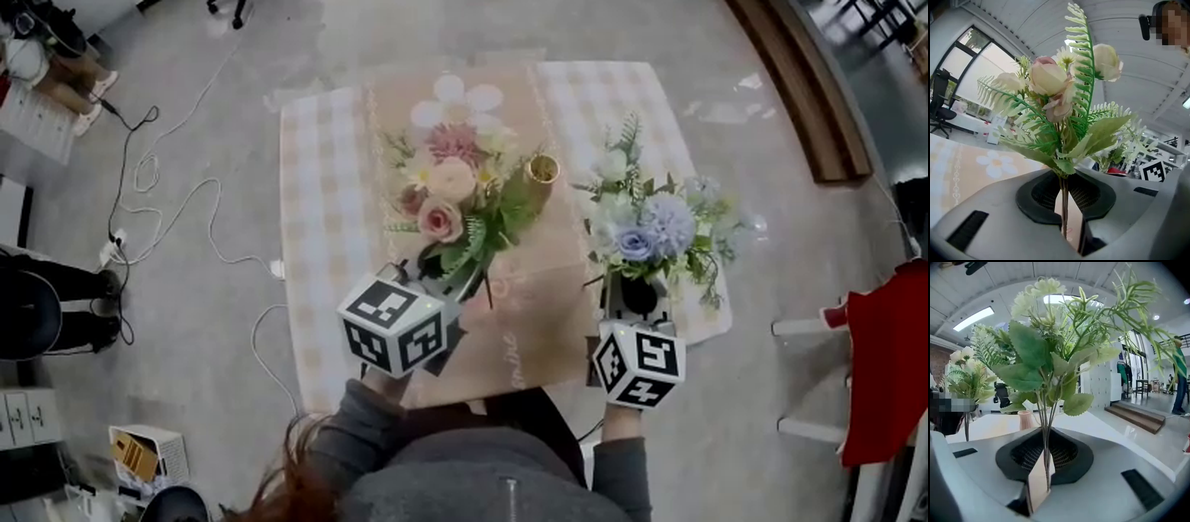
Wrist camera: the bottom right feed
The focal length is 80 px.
The range from the camera to pixel (1107, 410) is 2.49 m.
The depth of pixel (1003, 398) is 1.86 m.
The Euclidean distance from pixel (1003, 398) to pixel (1087, 385) measures 2.72 m.
The direct distance between pixel (1109, 398) and pixel (1095, 403) works out to 0.61 m.
The estimated depth of pixel (1112, 367) from the camera is 2.86 m.
In this image, the depth of pixel (1087, 385) is roughly 2.59 m.
The Euclidean distance from pixel (1100, 390) to pixel (1112, 367) measures 1.28 m.
The camera is separated from pixel (1095, 403) by 2.54 m.
